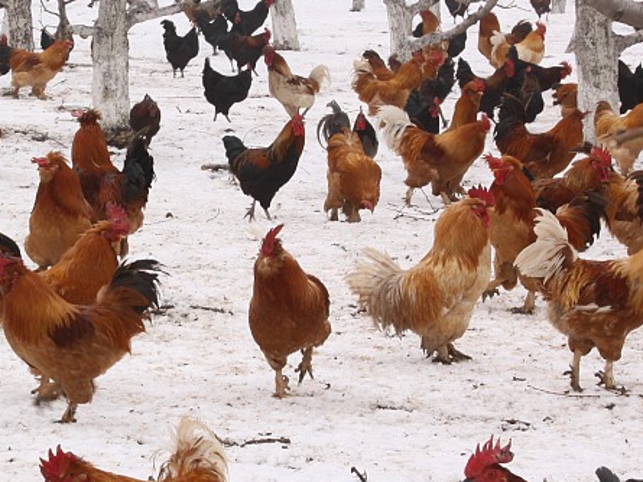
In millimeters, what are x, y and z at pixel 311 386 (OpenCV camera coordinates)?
(-73, 990, 9031)

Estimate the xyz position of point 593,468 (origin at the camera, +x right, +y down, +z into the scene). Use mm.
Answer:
(1456, 1243, 7419)

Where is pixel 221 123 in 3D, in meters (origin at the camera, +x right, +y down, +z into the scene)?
(-1.54, -1.81, 20.33)

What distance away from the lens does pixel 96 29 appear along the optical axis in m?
17.6

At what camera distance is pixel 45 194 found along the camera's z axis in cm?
1065

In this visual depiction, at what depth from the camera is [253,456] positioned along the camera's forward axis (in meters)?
7.46

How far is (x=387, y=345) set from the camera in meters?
10.2

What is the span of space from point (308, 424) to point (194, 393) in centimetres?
101

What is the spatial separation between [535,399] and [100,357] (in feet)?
9.48

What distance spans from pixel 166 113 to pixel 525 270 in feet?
42.2

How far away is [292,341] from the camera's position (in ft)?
27.7

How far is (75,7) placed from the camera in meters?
46.0

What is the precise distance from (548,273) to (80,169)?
5.29 meters

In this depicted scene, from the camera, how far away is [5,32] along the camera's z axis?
27482mm

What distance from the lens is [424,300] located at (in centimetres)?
928

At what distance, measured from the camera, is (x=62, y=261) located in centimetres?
902

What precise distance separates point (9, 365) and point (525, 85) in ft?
37.0
